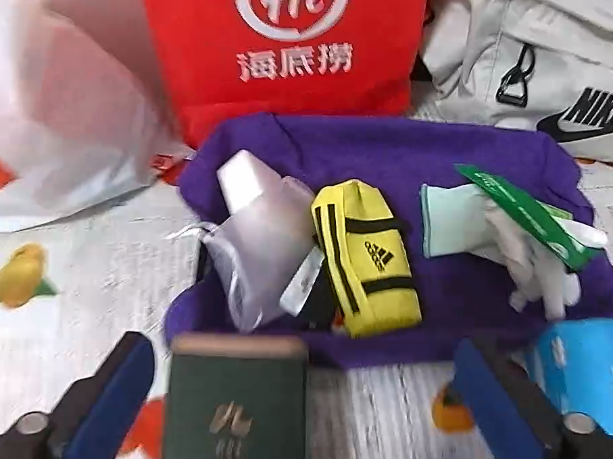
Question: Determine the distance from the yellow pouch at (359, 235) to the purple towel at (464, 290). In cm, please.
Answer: 9.7 cm

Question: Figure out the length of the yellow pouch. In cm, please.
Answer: 10.6 cm

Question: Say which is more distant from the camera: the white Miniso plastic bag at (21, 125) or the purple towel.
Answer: the purple towel

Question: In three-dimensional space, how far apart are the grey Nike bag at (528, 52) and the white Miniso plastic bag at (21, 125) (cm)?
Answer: 41.5 cm

